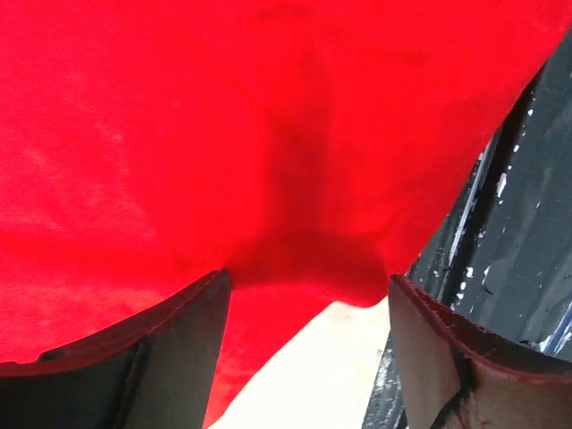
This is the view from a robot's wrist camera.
Along the camera's viewing axis, point <415, 133> is 13.6cm out.
Along the camera's viewing axis, point <269, 355> is 19.5cm out.
Along the camera's viewing axis, point <373, 399> is 21.1cm out.
Along the camera's viewing axis, point <420, 280> is 17.6cm out.
